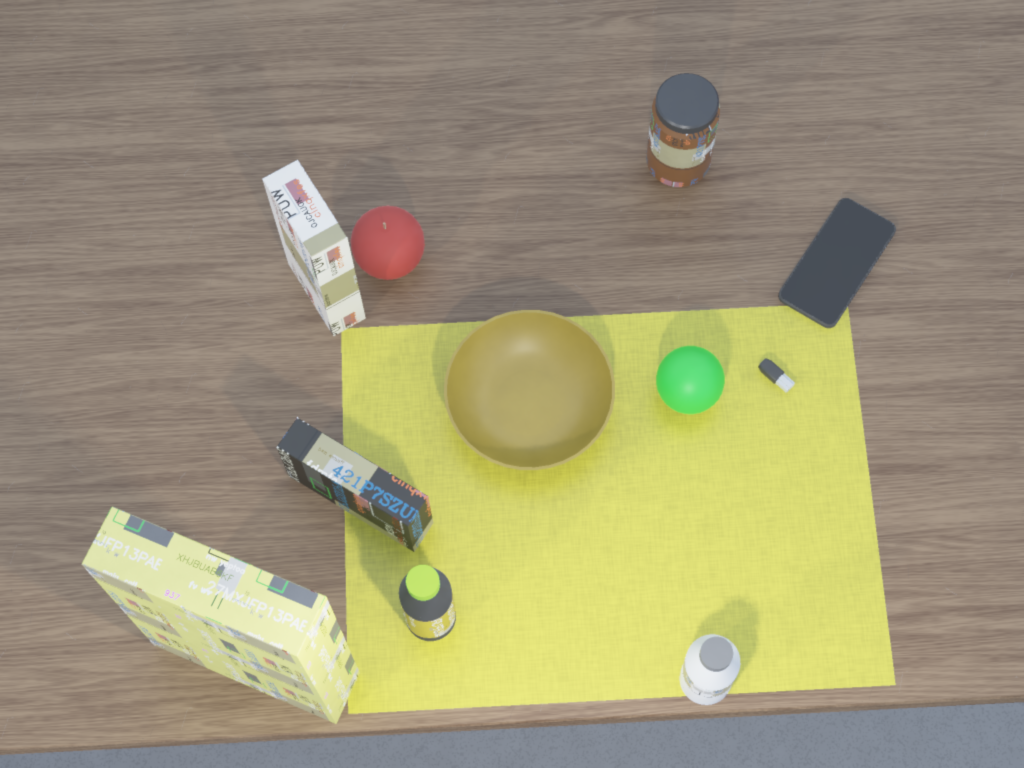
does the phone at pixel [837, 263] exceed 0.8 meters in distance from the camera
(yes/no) yes
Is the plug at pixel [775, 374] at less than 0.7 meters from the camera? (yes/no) no
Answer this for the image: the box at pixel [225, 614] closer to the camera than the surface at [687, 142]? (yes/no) yes
